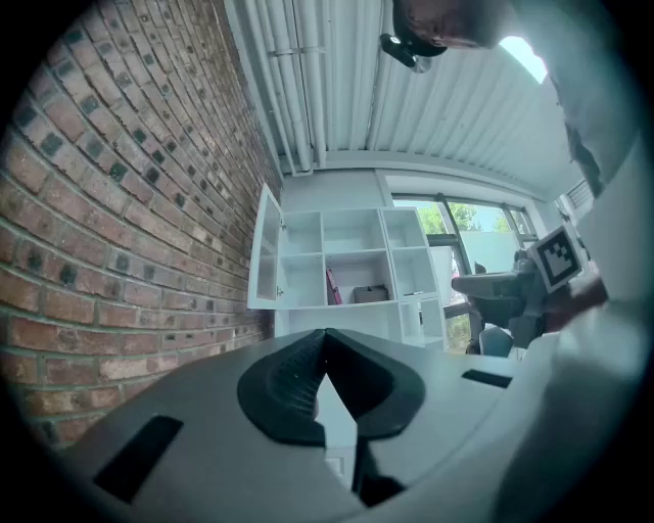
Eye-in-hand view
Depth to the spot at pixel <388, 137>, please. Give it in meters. 1.345
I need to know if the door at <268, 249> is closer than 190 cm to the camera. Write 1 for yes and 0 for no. 1
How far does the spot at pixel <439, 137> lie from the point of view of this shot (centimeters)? 124.2
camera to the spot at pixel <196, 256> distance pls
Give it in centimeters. 43.0
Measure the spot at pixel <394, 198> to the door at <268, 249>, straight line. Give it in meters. 1.740
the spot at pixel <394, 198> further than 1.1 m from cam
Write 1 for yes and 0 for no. 1
